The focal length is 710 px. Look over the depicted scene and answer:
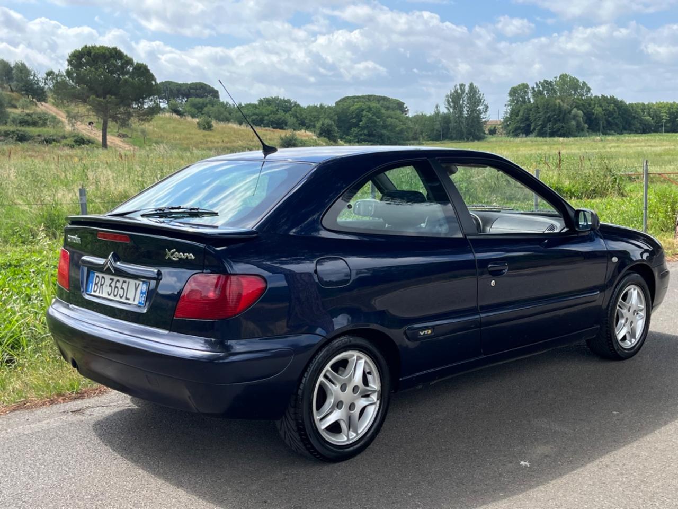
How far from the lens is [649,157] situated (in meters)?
47.6

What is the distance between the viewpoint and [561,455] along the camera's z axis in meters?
3.79

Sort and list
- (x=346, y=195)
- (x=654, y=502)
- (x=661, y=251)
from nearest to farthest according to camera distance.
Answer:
1. (x=654, y=502)
2. (x=346, y=195)
3. (x=661, y=251)

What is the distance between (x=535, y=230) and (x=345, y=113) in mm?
59199

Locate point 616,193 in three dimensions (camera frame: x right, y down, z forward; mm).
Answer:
(7156, -1576, 18375)

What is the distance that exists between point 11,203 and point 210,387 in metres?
9.65

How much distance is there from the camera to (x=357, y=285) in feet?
12.0

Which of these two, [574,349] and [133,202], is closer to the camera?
[133,202]

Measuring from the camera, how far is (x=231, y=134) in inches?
2707

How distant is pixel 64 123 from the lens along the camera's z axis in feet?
240

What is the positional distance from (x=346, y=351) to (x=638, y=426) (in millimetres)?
1868

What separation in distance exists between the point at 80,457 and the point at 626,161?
29.8 metres

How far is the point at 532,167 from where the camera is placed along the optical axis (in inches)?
872

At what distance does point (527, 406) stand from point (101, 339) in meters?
2.64

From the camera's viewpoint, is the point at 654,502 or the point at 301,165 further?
the point at 301,165

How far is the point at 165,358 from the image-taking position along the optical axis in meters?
3.35

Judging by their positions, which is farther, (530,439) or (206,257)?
(530,439)

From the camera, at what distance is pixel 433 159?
14.5 ft

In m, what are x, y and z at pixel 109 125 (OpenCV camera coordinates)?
(-24.23, -13.58, 75.44)

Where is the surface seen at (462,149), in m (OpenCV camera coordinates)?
(0.81, -0.69, 4.70)

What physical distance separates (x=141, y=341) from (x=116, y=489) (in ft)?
2.33

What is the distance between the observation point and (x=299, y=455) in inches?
150

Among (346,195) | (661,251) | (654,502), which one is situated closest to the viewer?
(654,502)
